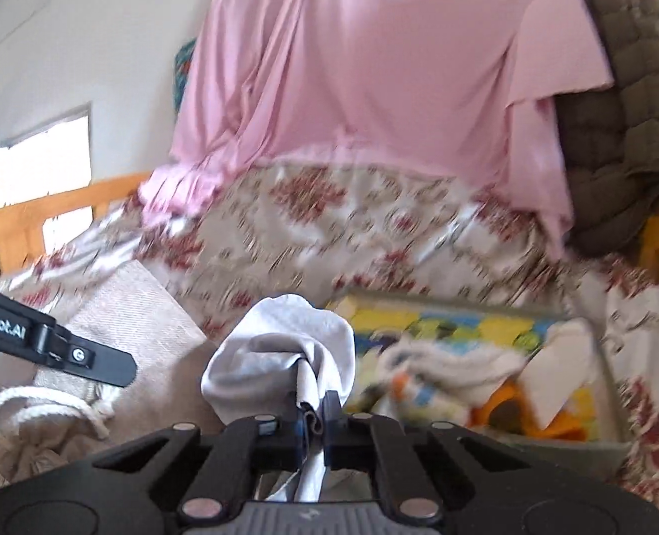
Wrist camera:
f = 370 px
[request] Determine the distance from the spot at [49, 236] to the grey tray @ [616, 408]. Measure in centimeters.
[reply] Approx. 92.2 centimeters
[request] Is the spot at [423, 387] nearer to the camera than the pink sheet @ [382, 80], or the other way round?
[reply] The spot at [423, 387]
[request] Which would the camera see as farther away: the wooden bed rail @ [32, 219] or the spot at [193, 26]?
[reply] The spot at [193, 26]
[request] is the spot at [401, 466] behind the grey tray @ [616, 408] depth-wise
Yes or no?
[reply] No
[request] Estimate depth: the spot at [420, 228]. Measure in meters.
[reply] Approx. 0.604 meters
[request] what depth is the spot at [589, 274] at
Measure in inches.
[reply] Approx. 20.5 inches
